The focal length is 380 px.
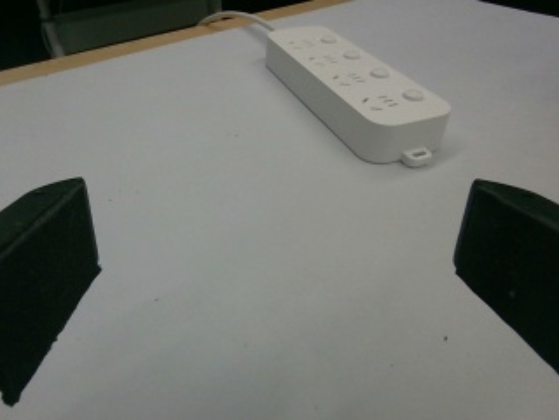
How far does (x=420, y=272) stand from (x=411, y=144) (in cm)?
10.5

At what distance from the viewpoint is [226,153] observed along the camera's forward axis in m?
0.284

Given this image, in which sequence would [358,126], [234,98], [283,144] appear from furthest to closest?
1. [234,98]
2. [283,144]
3. [358,126]

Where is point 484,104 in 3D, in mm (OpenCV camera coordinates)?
(183, -95, 356)

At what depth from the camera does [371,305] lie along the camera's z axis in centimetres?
19.0

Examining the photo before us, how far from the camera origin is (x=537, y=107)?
0.352 metres

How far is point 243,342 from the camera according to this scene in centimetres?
17.1

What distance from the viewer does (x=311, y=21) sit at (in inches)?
20.78

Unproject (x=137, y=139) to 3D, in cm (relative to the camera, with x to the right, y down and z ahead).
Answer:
(-11.4, -5.7, 29.5)

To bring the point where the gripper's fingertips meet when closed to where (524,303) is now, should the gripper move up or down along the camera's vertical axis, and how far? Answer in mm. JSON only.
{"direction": "down", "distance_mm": 17}

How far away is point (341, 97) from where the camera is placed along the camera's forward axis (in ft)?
0.942

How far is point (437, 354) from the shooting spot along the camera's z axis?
172mm

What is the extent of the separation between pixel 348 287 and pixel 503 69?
35.2 cm

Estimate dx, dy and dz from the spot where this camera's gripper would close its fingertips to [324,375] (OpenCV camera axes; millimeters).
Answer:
(18, 68, 50)

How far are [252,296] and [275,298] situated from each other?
11 mm

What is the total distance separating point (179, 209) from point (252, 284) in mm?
75

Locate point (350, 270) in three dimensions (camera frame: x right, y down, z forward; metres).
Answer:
(0.037, 0.032, 0.205)

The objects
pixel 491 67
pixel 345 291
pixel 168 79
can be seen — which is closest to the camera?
pixel 345 291

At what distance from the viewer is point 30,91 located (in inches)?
13.77

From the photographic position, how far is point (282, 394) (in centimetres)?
15.5

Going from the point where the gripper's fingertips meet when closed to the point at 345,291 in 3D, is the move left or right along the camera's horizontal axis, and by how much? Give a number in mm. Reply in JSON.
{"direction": "right", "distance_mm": 32}

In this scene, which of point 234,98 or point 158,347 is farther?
point 234,98

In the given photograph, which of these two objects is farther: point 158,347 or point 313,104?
point 313,104

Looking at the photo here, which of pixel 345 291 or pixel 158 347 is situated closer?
pixel 158 347

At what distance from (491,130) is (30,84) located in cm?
43.0

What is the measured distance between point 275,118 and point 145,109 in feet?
0.383

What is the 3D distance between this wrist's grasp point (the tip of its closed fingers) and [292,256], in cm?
10.2
